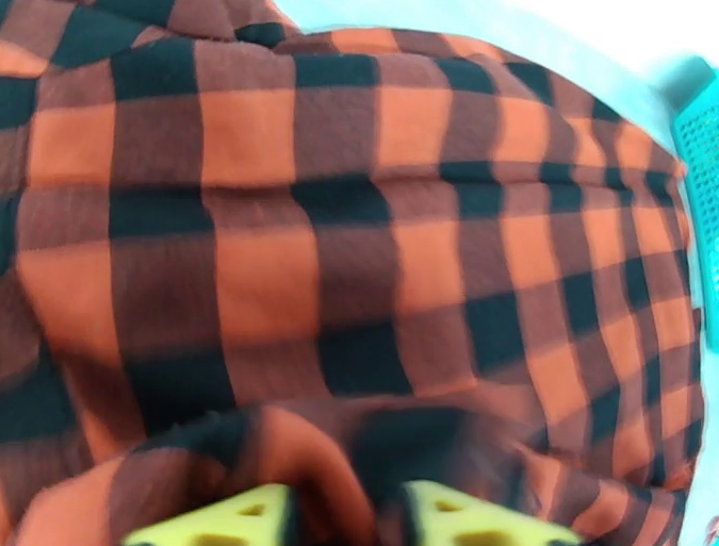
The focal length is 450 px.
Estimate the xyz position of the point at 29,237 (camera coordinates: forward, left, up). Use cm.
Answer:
(12.2, 11.4, 1.3)

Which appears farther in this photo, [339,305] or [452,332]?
[452,332]

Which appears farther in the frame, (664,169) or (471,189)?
(664,169)

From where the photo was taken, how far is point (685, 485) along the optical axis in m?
0.271

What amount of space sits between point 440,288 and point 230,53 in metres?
0.138

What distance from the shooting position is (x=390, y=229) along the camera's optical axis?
19.3 centimetres

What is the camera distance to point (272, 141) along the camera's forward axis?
173 millimetres

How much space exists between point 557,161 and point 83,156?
261 millimetres

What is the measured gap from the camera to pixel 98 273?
0.131 metres

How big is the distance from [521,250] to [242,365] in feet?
0.539

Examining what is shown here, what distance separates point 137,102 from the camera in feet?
0.505

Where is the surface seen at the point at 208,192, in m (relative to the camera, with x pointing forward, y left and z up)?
(0.167, 0.059, 0.032)

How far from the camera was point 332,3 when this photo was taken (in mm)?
222

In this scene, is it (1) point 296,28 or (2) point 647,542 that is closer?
(1) point 296,28

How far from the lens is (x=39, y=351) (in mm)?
128

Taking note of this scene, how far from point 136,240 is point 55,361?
0.055 m

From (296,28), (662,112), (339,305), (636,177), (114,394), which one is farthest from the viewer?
(662,112)

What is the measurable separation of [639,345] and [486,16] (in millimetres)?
269

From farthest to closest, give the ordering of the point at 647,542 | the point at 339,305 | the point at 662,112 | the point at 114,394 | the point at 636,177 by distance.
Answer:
the point at 662,112, the point at 636,177, the point at 647,542, the point at 339,305, the point at 114,394

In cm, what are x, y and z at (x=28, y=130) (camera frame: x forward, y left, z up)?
(14.0, 13.9, 6.1)

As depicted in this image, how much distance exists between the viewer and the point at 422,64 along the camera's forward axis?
19.6 cm

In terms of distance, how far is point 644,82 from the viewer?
0.407m

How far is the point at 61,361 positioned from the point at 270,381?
81 millimetres
